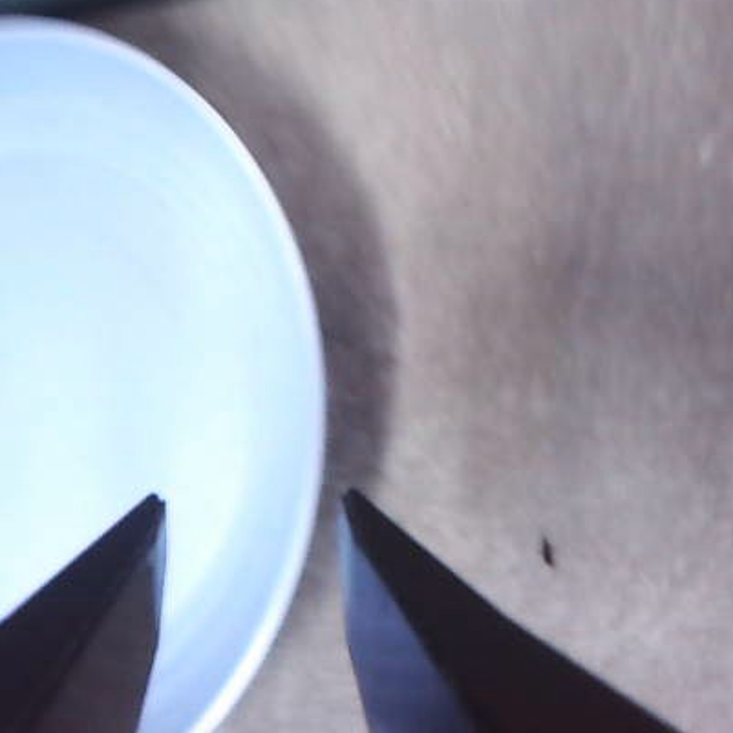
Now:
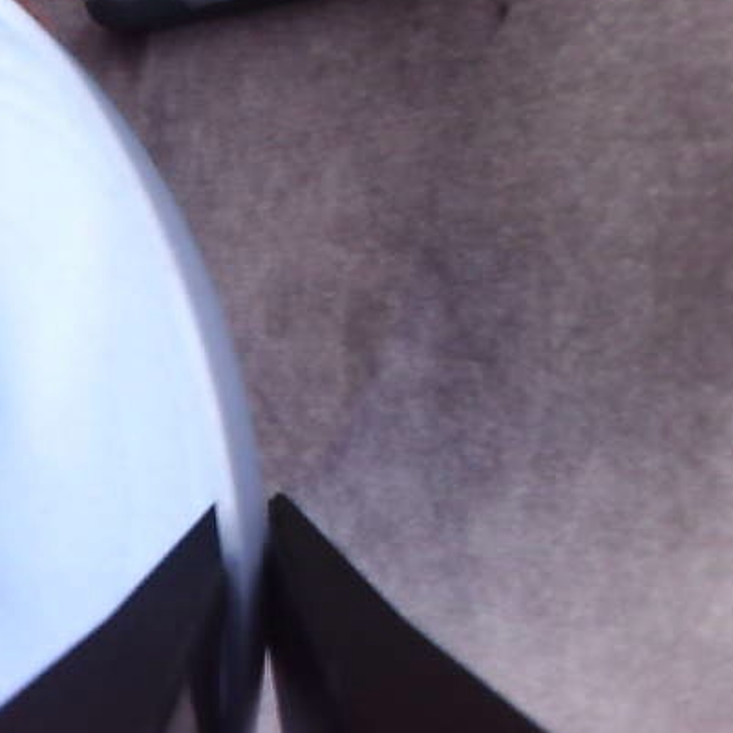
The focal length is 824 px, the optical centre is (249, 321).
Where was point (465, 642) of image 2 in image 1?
hidden
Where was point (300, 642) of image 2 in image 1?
on the gripper
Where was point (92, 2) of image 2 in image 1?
out of view
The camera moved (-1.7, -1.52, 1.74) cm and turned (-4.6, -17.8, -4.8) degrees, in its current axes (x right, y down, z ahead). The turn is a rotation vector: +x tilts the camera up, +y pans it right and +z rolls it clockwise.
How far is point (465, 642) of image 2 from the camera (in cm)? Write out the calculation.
Same point in image 1: hidden, so can't triangulate
Depth by eye ≈ 19.5 cm
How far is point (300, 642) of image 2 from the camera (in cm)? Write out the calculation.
Same point in image 1: it moves with the camera, so can't triangulate
Depth by eye ≈ 8.5 cm
